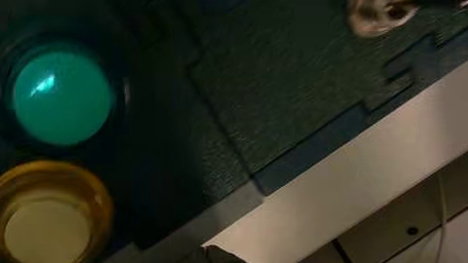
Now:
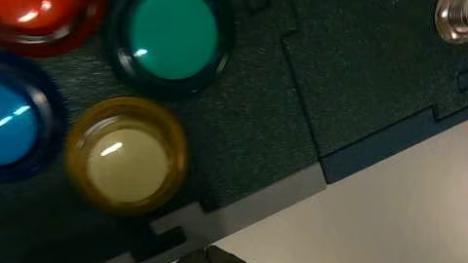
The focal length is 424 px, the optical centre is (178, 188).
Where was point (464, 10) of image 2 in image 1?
moved
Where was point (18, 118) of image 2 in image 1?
moved
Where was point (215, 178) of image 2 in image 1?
moved
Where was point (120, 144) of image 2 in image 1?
moved
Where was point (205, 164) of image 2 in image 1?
moved
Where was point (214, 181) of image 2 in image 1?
moved
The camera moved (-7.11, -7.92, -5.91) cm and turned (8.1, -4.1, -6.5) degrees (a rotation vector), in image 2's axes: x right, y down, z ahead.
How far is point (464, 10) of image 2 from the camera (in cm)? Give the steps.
Match in image 1: it moved, so can't triangulate
Depth ≈ 12.0 cm
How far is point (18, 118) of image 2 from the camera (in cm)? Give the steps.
Match in image 1: it moved, so can't triangulate
Depth ≈ 10.9 cm
